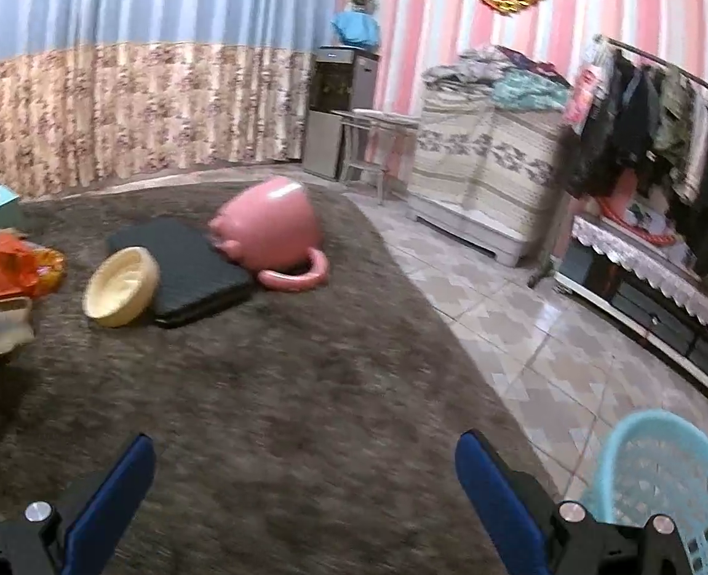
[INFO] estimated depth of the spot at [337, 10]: 249.0 centimeters
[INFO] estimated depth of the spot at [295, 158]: 296.4 centimeters
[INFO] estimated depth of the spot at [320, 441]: 17.7 centimeters
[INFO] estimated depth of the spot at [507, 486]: 7.8 centimeters
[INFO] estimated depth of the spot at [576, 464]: 80.8 centimeters
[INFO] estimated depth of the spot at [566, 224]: 181.2 centimeters
